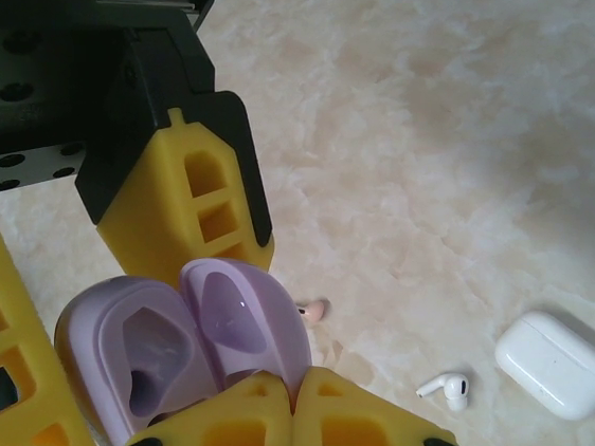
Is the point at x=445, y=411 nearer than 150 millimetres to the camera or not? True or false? False.
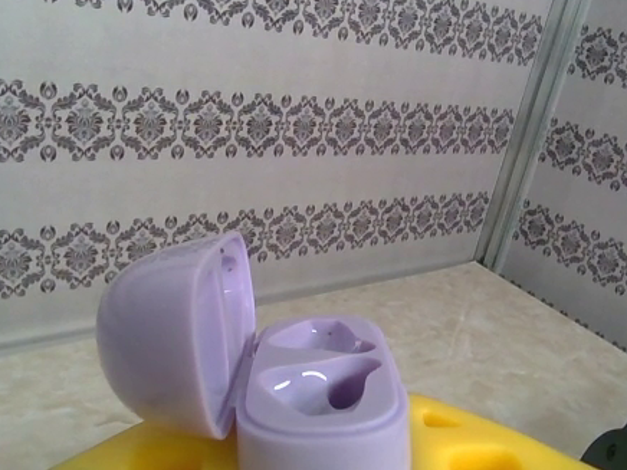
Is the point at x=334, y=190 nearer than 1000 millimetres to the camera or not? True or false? True.
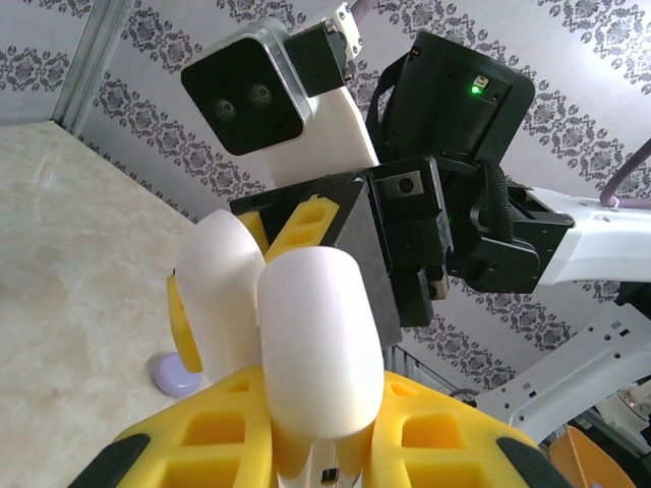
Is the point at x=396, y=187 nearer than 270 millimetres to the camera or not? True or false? True.
